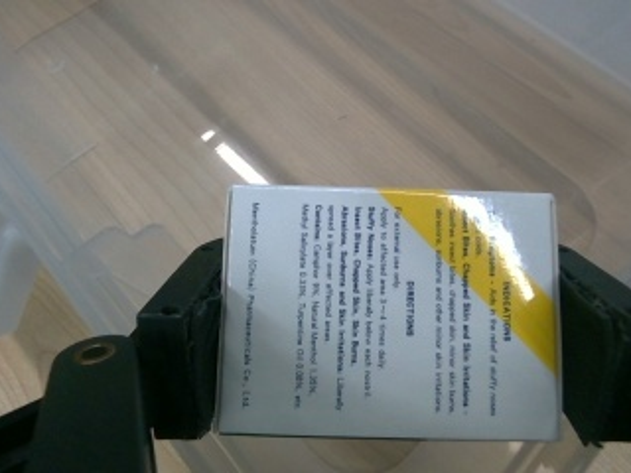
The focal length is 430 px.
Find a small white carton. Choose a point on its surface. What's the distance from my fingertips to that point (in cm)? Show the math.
Where the fingertips would meet: pixel (374, 261), depth ≈ 11.2 cm
Small white carton: pixel (391, 330), depth ≈ 7.1 cm
Ahead = object depth − fingertip depth = 7.1 − 11.2 = -4.1 cm
Right of the fingertips ≈ 0.0 cm
Down from the fingertips ≈ 0.9 cm
Distance = √(ahead² + right² + down²) = √((-4.1)² + 0.0² + 0.9²) = 4.2 cm
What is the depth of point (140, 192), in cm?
21.1
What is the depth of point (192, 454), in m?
0.166
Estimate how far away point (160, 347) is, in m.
0.065
